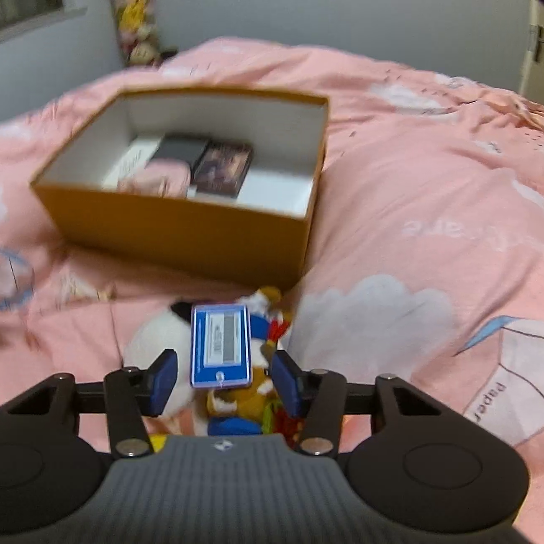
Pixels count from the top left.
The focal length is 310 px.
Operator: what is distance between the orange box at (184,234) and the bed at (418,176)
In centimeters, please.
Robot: roughly 22 centimeters
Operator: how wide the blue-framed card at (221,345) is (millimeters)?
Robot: It measures about 39 millimeters.
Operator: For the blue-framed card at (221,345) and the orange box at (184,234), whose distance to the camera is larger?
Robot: The orange box, by depth.
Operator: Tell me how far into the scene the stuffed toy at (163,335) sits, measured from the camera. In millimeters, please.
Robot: 229 millimeters or so.
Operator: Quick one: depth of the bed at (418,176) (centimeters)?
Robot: 24 centimeters, roughly.
